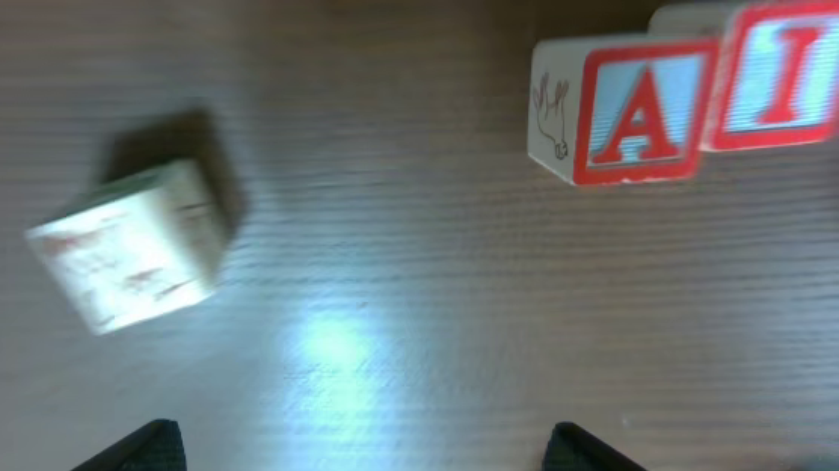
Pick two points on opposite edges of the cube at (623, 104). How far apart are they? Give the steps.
True size ~ 3.0 cm
Edge pixels: (623, 36), (623, 181)
Size in the image = 181 - 36 = 145 px
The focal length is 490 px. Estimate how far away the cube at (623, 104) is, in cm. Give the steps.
Depth = focal length * true size / size in the image = 490 * 3.0 / 145 = 10.1 cm
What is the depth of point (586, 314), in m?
0.163
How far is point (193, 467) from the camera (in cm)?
18.6
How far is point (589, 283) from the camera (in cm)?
15.8
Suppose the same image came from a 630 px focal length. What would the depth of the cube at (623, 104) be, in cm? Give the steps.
Depth = focal length * true size / size in the image = 630 * 3.0 / 145 = 13.0 cm
